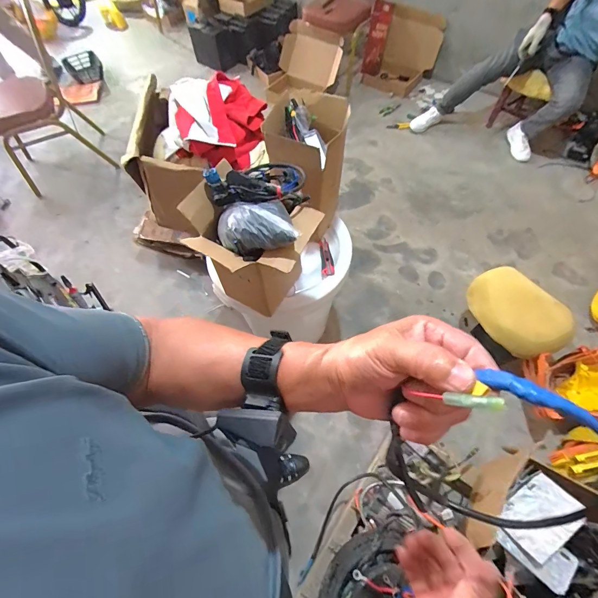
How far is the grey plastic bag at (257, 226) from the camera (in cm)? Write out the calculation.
Edge pixels: (217, 232), (298, 233)
True size ≈ 18.0 cm
Apparent size = √((298 − 217)² + (233 − 232)²) = 81 px
Focal length ≈ 340 px
Depth = focal length × true size / apparent size = 340 × 18.0 / 81 = 75.6 cm
